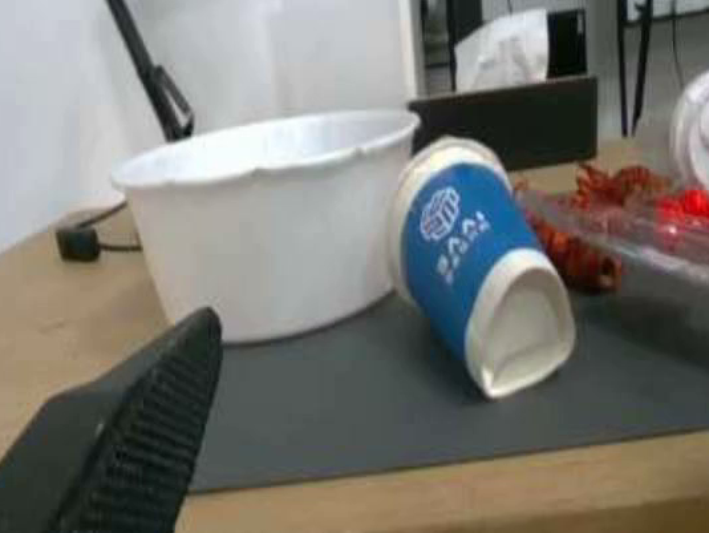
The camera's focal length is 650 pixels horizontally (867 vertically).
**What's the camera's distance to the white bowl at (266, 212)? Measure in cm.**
39.4 cm

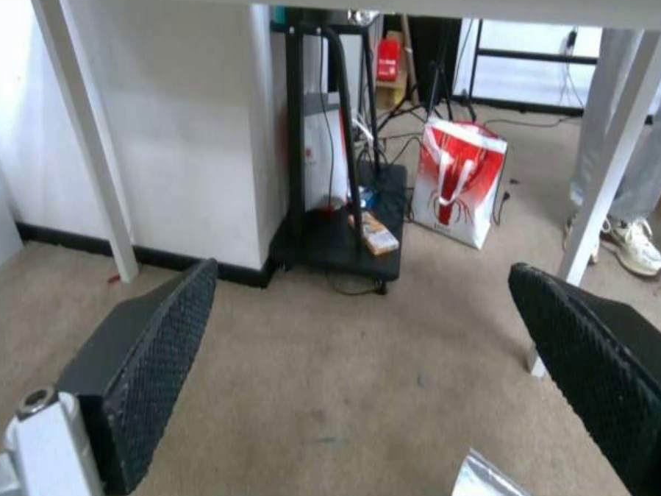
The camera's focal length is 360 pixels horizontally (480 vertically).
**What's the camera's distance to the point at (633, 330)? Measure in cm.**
8.4 cm

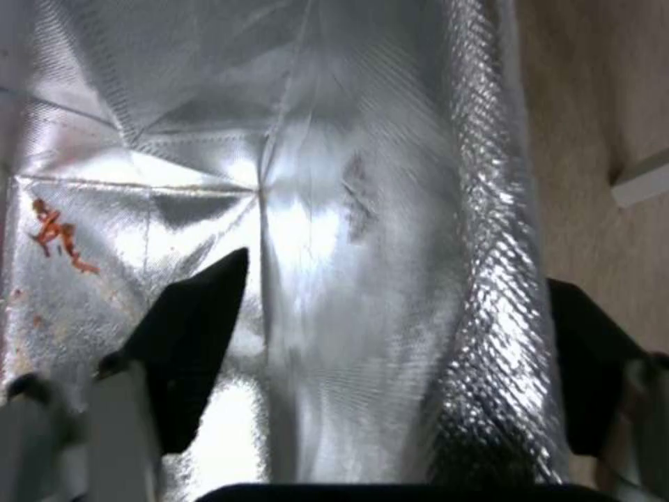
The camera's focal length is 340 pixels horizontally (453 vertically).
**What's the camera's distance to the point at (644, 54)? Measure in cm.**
61.0 cm

